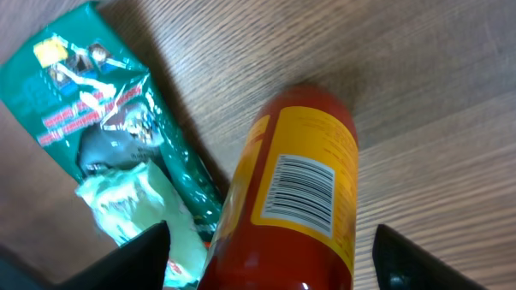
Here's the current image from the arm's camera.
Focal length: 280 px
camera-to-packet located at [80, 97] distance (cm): 19.3
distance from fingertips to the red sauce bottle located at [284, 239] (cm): 1.8
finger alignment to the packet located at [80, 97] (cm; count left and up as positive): (13.4, 1.5)
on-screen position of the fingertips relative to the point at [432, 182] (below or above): below
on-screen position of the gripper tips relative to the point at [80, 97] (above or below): below
